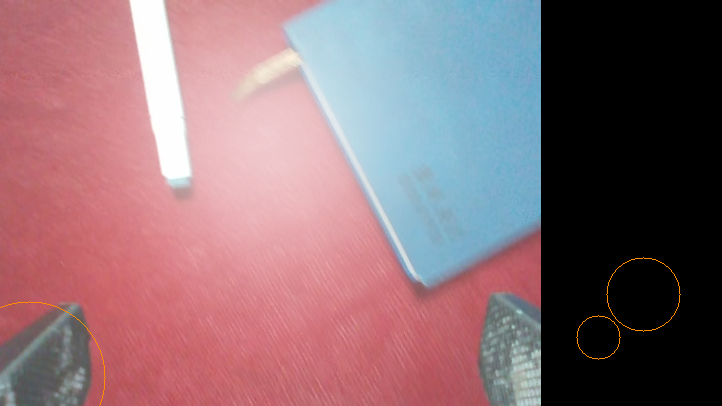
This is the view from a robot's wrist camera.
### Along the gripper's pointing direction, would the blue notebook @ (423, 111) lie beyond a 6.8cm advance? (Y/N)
Y

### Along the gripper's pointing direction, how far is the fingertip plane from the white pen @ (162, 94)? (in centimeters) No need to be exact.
18cm

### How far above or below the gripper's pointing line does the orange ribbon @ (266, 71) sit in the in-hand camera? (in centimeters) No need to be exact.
4cm up

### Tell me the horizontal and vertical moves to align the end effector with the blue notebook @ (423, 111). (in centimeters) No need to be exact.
8cm right; 2cm up

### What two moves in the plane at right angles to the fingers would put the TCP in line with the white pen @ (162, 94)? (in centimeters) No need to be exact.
6cm left; 2cm up

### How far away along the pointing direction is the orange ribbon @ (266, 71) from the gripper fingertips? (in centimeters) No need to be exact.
19cm

